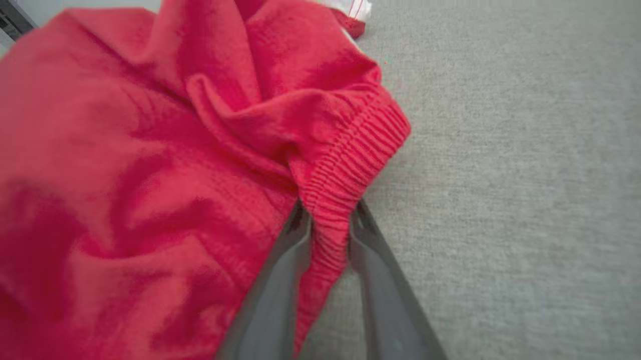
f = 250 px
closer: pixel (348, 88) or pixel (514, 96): pixel (348, 88)
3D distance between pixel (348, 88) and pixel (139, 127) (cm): 8.9
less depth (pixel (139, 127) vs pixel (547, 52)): pixel (139, 127)
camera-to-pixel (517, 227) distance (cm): 8.9
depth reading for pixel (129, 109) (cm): 10.1
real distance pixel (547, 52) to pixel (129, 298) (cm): 24.3
